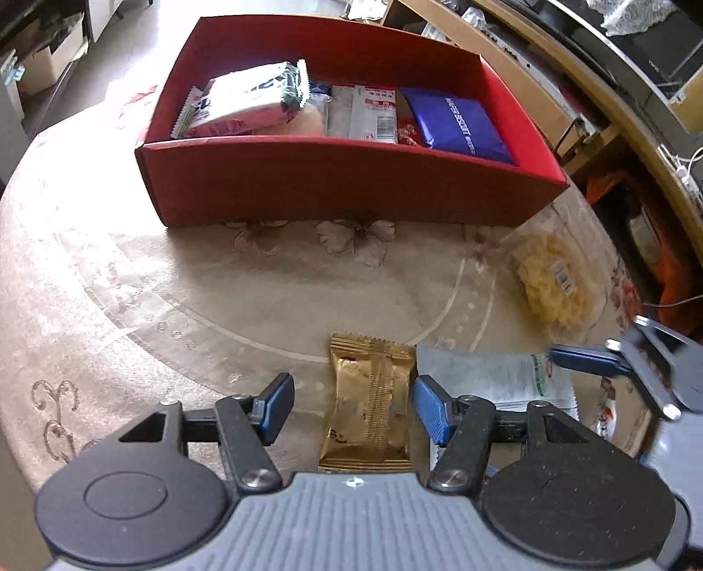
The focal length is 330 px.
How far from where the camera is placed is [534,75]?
15.07 inches

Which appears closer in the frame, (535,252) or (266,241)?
(266,241)

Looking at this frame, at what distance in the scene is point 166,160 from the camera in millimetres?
121

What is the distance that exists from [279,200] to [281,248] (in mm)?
29

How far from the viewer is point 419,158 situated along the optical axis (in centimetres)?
15.6

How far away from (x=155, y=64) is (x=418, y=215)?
1.000ft

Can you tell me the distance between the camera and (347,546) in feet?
0.143

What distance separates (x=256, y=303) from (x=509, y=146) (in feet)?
0.806

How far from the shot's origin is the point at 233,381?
0.157 metres

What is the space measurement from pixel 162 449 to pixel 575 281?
0.273 meters

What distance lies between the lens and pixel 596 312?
0.687 feet

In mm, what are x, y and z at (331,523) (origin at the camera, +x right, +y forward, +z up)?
(-4, 49, -39)

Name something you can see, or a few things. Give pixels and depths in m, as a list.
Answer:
- gold snack packet [369,409]: 0.158 m
- round table [109,281]: 0.151 m

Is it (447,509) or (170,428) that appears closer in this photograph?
(447,509)

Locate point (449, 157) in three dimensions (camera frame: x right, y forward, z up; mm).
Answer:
(51, 158, 80)

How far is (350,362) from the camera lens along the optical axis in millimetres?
165

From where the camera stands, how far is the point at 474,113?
23.2cm
